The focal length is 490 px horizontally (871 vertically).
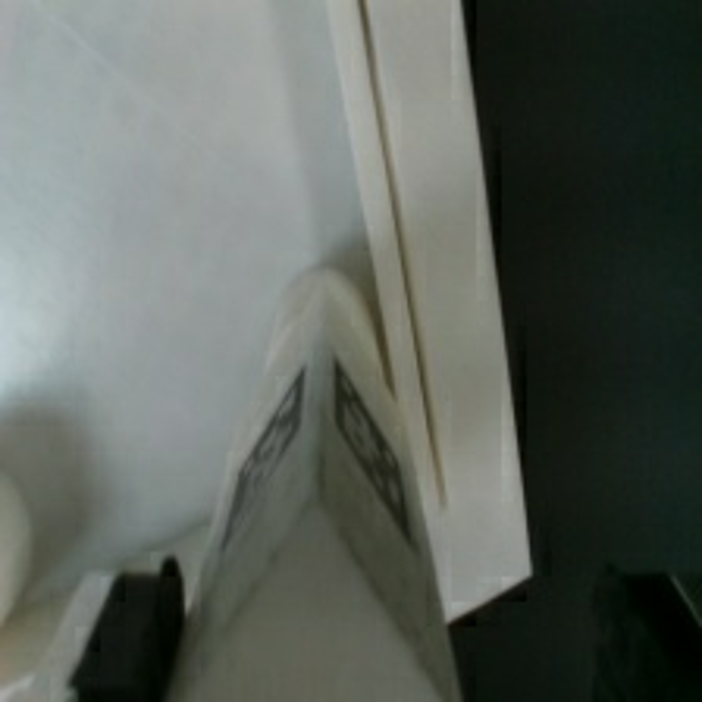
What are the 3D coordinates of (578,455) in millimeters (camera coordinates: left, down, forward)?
(-73, 21, 164)

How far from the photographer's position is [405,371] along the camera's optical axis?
0.421 ft

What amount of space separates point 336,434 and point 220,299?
0.250ft

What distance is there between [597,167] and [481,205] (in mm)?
51

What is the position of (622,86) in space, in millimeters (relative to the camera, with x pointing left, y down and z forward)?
(-77, -42, 144)

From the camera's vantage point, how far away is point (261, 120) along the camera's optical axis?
0.139 metres

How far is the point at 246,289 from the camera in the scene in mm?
148

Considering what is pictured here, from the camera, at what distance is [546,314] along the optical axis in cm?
15.5

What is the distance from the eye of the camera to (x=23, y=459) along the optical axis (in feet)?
0.504

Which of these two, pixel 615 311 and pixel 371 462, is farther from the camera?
pixel 615 311

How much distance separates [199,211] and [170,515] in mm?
57

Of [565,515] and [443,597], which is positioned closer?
[443,597]

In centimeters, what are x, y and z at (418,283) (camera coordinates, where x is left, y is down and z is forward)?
(-1.6, -0.9, 12.4)

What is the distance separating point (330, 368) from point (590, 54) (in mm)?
98

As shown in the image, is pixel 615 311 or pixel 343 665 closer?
pixel 343 665

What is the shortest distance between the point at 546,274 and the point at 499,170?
0.024 m

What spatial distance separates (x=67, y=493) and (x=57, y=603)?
19 millimetres

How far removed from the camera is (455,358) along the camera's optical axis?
12.8cm

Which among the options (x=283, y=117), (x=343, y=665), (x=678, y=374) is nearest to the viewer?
(x=343, y=665)

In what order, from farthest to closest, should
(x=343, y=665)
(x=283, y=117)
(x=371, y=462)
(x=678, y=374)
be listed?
(x=678, y=374), (x=283, y=117), (x=371, y=462), (x=343, y=665)

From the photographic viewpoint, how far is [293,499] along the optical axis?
70 millimetres

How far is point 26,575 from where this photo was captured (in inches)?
6.23

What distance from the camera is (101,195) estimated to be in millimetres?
141
